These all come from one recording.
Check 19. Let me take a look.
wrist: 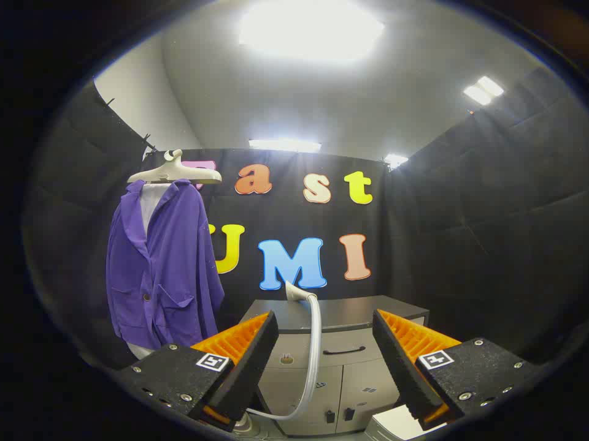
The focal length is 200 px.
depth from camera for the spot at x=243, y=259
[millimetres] ~964 millimeters
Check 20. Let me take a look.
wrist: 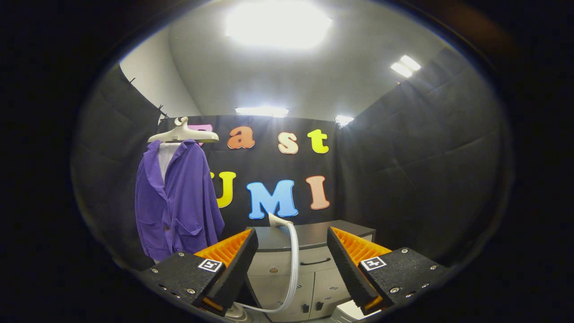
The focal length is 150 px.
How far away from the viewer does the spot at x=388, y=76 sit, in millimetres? ~1662 millimeters
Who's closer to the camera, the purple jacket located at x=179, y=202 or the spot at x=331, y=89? the purple jacket located at x=179, y=202
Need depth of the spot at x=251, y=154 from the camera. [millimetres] ~1066 millimeters
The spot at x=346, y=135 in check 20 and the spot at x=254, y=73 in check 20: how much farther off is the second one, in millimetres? ~672 millimeters
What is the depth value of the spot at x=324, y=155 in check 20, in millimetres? ~1225 millimeters
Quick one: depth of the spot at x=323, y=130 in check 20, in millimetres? ~1333 millimeters
